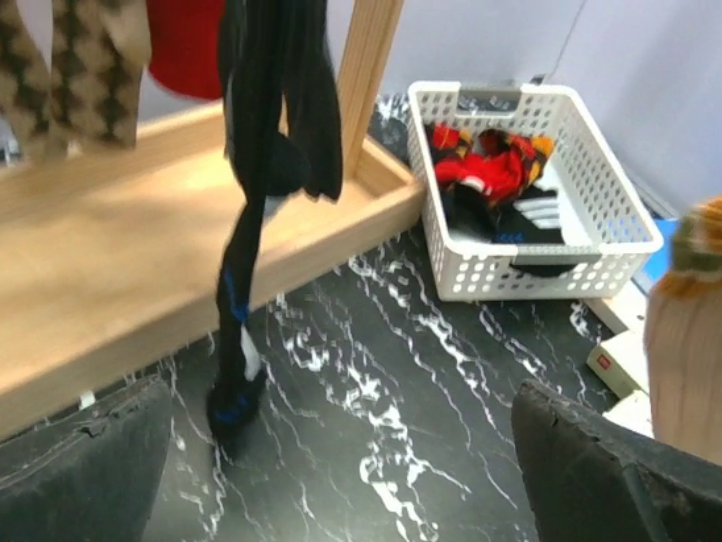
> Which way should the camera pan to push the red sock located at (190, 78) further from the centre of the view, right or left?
right
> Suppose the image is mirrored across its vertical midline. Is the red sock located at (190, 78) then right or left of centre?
right
